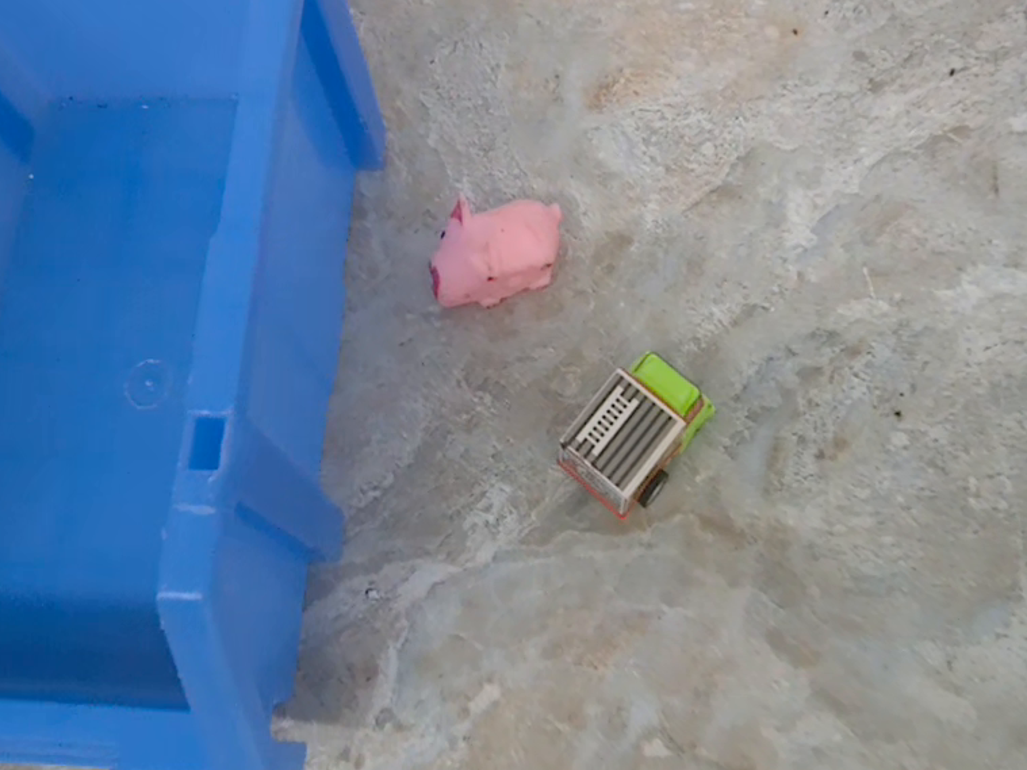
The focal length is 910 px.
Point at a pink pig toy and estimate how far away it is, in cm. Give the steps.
Pixel: (502, 246)
Endpoints: (435, 253), (557, 255)
Size in the image = √((557 − 435)² + (255 − 253)²) = 122 px
Actual size ≈ 4.0 cm
Depth = focal length × actual size / size in the image = 910 × 4.0 / 122 = 29.8 cm
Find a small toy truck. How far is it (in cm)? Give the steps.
Pixel: (646, 416)
Endpoints: (588, 491), (681, 375)
Size in the image = √((681 − 588)² + (491 − 375)²) = 149 px
Actual size ≈ 4.4 cm
Depth = focal length × actual size / size in the image = 910 × 4.4 / 149 = 26.9 cm
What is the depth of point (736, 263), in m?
0.322
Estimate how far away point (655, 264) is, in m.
0.324
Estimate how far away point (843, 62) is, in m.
0.346
